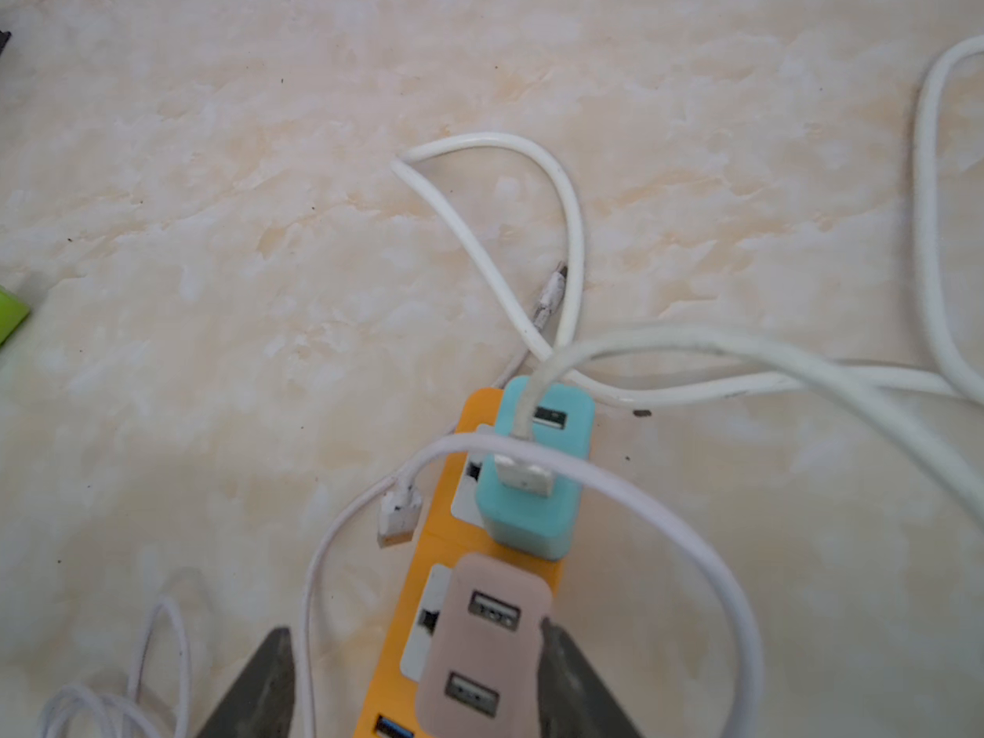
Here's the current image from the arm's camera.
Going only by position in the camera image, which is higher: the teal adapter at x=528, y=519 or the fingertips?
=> The teal adapter at x=528, y=519.
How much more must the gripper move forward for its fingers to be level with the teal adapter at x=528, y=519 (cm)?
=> About 5 cm.
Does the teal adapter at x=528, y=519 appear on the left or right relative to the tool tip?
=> Right.
